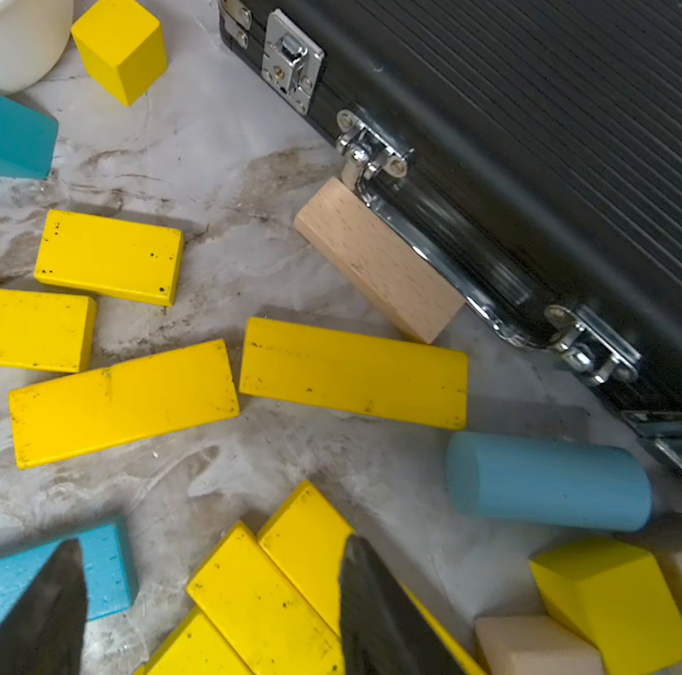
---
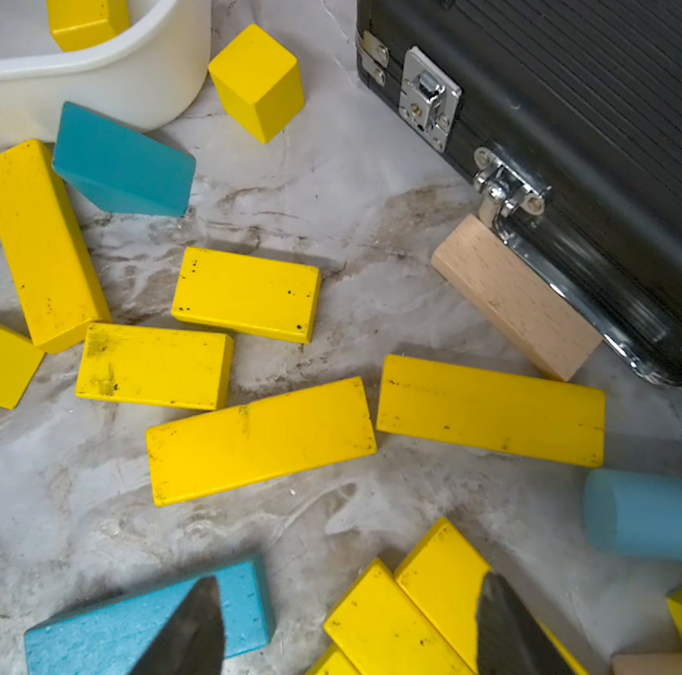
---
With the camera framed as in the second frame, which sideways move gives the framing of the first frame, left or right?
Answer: right
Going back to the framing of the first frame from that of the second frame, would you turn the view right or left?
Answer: right
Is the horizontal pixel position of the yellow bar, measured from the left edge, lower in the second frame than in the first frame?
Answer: no
